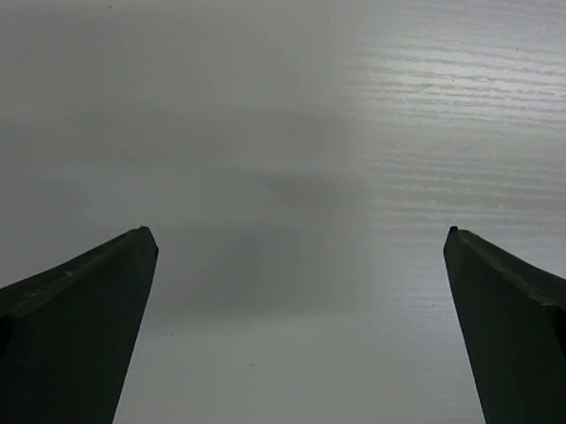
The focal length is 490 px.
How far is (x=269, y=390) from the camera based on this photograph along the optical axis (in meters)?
0.245

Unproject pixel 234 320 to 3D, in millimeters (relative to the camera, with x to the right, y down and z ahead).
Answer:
(-22, 50, 235)

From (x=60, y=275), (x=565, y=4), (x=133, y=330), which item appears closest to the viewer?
(x=60, y=275)

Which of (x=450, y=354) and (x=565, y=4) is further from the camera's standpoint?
(x=450, y=354)

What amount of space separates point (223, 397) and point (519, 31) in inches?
8.54

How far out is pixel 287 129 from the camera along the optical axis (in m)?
0.210

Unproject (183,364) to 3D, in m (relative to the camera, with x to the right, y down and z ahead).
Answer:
(-0.047, 0.072, 0.241)

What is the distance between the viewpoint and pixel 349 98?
0.207m

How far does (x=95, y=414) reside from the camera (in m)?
0.119

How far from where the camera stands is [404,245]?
0.736 ft

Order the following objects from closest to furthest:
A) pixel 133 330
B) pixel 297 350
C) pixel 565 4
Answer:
pixel 133 330 → pixel 565 4 → pixel 297 350

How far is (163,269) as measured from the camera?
0.748ft

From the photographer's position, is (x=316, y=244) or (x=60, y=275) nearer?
(x=60, y=275)

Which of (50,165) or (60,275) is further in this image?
(50,165)

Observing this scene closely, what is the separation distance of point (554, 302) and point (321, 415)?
0.612 ft

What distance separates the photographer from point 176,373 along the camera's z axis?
24.3 cm

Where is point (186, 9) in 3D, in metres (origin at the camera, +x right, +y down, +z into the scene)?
(-0.039, -0.083, 0.198)

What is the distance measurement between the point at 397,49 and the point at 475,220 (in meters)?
0.086

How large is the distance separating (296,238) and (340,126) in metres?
0.054

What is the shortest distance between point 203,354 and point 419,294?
0.106 m

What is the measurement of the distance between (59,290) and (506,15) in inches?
7.71

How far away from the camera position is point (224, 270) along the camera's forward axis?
228mm

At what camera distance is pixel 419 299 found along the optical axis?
23.2 cm
